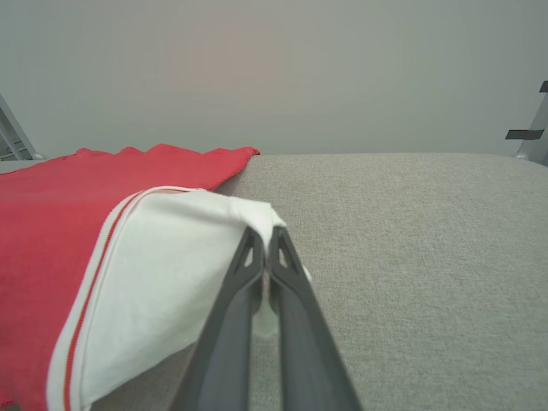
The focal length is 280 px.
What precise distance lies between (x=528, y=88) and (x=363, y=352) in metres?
0.610

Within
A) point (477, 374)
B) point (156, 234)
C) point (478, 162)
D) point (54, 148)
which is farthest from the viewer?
point (54, 148)

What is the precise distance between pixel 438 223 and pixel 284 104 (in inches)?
15.94

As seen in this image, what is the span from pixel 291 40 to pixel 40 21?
1.664ft

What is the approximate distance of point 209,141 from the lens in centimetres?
64.7

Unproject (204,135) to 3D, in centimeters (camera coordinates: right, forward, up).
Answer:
(-16.2, 63.9, 16.2)

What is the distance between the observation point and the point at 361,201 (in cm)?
29.4

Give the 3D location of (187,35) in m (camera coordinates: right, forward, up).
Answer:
(-0.163, 0.509, 0.319)

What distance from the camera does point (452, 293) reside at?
0.206m

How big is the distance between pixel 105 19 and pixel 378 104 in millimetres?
553

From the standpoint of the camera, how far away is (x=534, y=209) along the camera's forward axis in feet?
0.917

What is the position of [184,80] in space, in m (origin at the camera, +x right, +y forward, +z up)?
(-0.186, 0.564, 0.258)

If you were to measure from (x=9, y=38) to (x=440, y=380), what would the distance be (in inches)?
35.04

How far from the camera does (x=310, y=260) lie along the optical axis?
0.755 feet

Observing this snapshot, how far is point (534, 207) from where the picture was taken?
0.283 meters

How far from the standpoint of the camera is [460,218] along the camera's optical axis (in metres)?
0.269

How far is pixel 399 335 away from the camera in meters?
0.182

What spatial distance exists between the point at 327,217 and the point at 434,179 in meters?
0.146

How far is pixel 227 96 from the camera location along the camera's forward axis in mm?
576

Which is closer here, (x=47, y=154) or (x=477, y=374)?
(x=477, y=374)

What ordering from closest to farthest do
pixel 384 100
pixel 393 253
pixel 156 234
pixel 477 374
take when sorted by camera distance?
1. pixel 156 234
2. pixel 477 374
3. pixel 393 253
4. pixel 384 100

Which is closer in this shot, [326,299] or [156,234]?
[156,234]

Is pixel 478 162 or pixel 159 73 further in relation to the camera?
pixel 159 73
